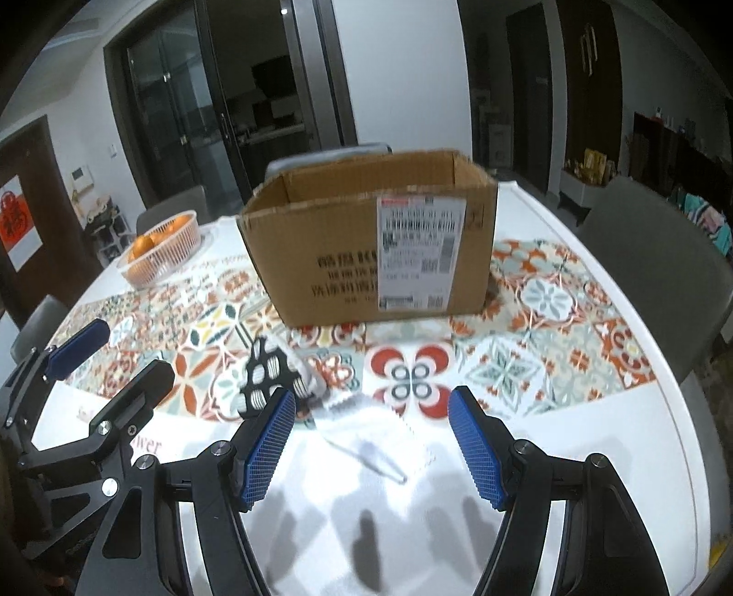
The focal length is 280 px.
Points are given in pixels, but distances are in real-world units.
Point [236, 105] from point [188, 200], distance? 131.5 in.
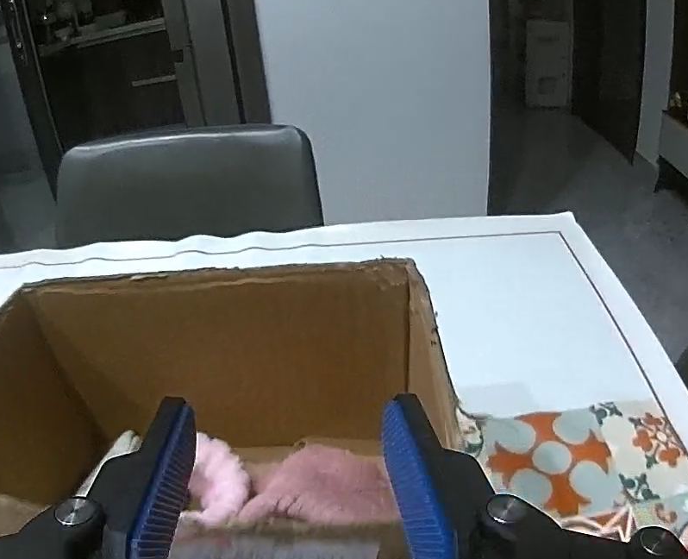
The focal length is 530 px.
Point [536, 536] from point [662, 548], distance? 0.9 in.
